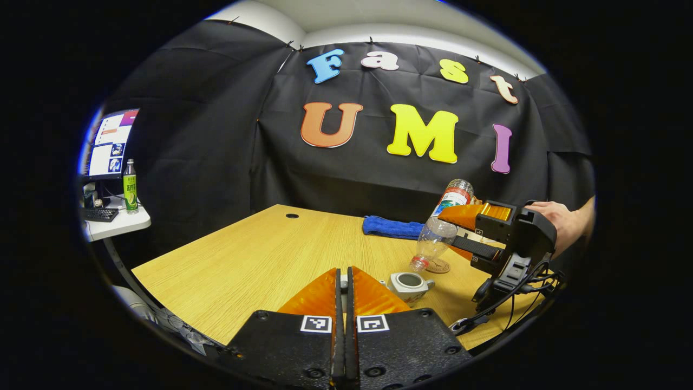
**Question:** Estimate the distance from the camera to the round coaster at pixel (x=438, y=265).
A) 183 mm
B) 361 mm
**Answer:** B)

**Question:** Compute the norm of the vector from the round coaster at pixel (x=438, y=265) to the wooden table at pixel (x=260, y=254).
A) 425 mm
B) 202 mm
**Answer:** A)

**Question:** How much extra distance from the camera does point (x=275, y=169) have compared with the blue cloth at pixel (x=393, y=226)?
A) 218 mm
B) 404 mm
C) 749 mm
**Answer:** A)

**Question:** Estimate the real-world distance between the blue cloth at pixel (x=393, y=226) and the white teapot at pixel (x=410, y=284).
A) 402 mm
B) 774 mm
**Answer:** A)

